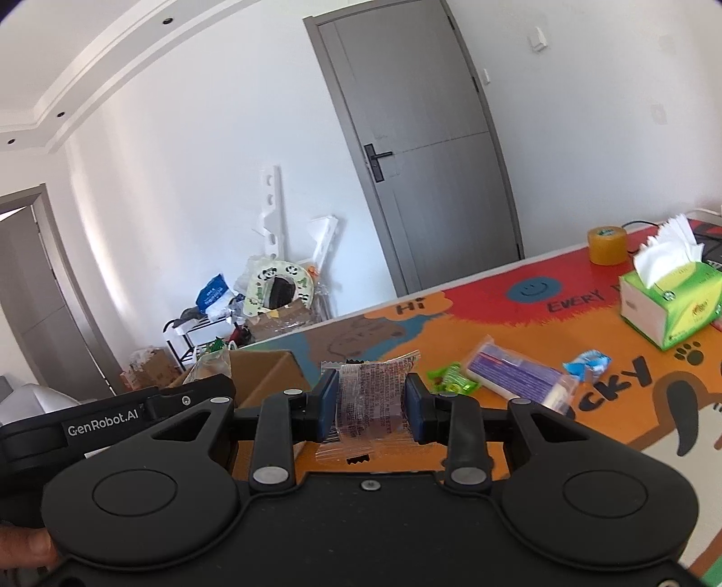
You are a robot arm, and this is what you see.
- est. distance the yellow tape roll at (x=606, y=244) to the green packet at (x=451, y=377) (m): 0.38
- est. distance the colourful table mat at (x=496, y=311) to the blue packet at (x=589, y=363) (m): 0.22
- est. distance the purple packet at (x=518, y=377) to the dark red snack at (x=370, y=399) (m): 0.22
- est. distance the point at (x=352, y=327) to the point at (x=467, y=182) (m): 1.55
